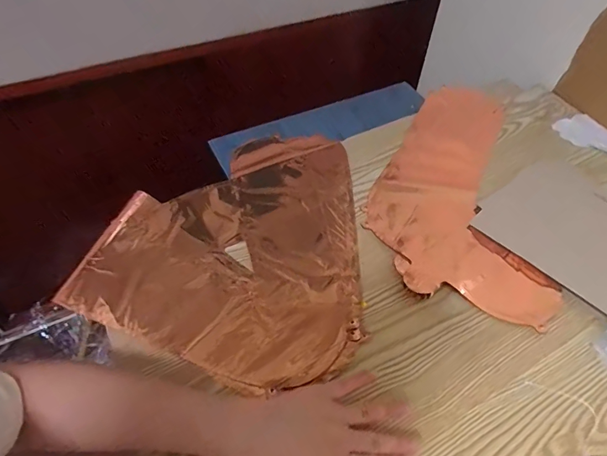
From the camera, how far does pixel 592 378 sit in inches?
16.90

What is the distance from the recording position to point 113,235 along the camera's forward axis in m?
0.518

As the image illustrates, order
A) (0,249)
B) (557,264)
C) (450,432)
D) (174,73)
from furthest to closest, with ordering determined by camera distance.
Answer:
(0,249), (174,73), (557,264), (450,432)

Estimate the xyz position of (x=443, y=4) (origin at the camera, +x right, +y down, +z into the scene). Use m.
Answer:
(0.347, -0.554, 0.995)

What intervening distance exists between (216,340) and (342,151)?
349mm

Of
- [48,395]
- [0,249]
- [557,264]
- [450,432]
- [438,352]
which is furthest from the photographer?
[0,249]

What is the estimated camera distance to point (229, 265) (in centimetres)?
49.7

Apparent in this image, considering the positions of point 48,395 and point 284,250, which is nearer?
point 48,395

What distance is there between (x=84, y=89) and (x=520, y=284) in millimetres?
871

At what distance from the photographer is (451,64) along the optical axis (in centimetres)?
110.6

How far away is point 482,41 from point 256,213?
0.877 meters

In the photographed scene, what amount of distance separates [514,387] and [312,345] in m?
0.212

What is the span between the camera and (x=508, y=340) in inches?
17.73

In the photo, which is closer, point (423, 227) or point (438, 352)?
point (438, 352)

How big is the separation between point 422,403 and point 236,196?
0.343m

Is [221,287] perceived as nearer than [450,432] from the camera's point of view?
No

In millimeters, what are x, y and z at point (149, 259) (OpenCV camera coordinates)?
(-191, 39, 506)

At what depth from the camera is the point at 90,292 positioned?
47.8 centimetres

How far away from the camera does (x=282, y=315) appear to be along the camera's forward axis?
462 millimetres

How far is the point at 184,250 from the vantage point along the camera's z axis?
1.670ft

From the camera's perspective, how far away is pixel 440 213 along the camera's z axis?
560mm

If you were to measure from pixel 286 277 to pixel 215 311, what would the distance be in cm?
9.2

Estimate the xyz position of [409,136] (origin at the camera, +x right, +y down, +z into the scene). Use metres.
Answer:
(0.174, -0.149, 0.661)
